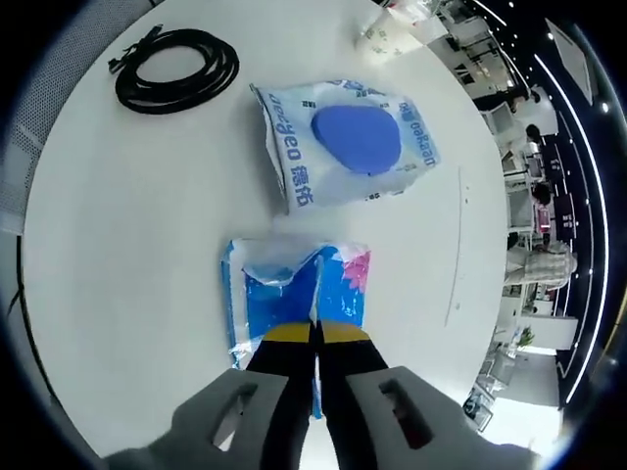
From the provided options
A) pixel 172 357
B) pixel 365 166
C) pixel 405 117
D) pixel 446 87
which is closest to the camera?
pixel 172 357

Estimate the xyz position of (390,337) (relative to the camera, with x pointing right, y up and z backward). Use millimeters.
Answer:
(85, -123, -205)

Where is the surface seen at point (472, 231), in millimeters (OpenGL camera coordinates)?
(317, -1, -335)

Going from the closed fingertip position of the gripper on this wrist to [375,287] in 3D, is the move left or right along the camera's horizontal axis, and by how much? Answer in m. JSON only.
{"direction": "right", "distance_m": 0.047}

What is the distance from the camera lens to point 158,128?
0.11 m

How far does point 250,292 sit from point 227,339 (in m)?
0.05

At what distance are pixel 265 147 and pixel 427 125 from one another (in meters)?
0.28

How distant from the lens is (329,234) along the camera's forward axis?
172 mm

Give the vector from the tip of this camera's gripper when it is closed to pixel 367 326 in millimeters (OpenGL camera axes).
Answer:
(40, -42, -62)

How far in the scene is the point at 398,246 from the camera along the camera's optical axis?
0.702 ft

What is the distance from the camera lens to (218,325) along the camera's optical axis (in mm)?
125

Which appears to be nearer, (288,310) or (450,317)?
(288,310)

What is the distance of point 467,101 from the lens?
1.532 ft

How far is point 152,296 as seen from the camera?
103mm

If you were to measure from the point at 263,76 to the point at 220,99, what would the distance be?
4.8 cm

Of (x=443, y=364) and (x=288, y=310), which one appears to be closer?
(x=288, y=310)

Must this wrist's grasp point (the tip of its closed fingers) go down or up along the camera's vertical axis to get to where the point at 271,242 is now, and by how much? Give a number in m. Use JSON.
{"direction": "up", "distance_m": 0.048}

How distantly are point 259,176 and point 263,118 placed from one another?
52mm

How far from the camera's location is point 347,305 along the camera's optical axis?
0.471ft

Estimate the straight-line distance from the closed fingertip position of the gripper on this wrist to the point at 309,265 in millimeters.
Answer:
37

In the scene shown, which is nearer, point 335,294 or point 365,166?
point 335,294

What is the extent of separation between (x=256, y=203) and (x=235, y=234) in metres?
0.03

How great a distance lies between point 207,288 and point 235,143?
4.22 inches

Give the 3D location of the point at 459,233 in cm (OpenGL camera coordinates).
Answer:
(25.0, -0.5, -30.0)

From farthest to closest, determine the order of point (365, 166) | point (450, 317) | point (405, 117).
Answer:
point (450, 317) > point (405, 117) > point (365, 166)

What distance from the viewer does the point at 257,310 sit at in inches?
4.85

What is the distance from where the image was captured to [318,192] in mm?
150
